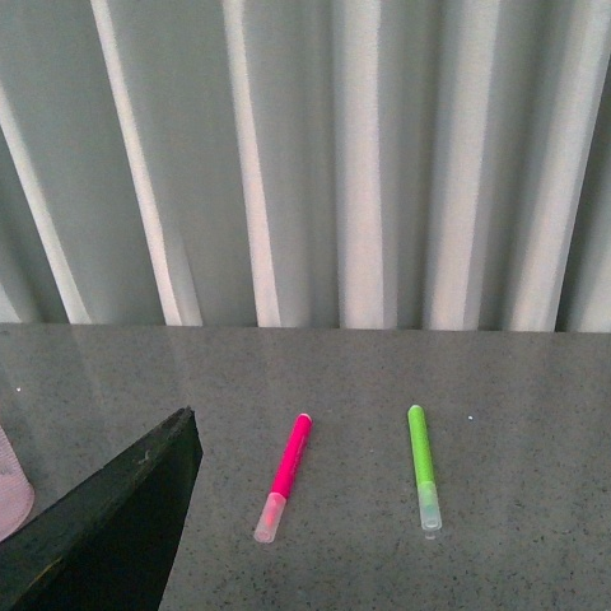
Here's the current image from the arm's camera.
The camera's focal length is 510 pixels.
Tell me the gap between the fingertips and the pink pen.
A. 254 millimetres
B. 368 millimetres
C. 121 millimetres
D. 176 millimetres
B
